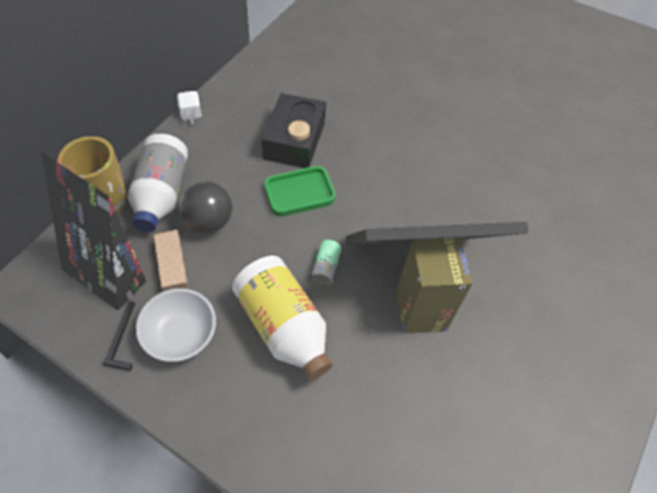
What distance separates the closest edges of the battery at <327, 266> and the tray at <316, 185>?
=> about 62 mm
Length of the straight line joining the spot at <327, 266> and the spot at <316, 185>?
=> about 143 mm
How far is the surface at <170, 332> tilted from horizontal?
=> about 0 degrees
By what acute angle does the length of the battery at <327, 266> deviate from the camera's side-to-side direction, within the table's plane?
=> about 76 degrees
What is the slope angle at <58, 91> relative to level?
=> about 90 degrees
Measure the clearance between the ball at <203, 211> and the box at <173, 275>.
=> about 13 mm
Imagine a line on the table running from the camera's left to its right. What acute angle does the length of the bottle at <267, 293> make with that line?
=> about 57 degrees
